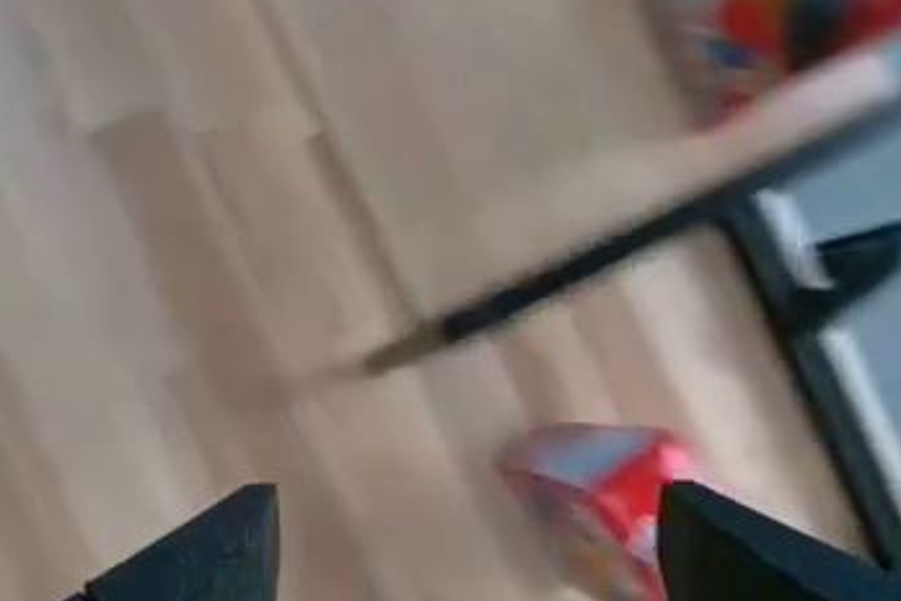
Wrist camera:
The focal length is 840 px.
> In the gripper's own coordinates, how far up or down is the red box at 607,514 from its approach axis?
10 cm down.
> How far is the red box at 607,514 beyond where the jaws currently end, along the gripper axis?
About 17 cm.
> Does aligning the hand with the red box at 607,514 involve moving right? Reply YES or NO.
YES.
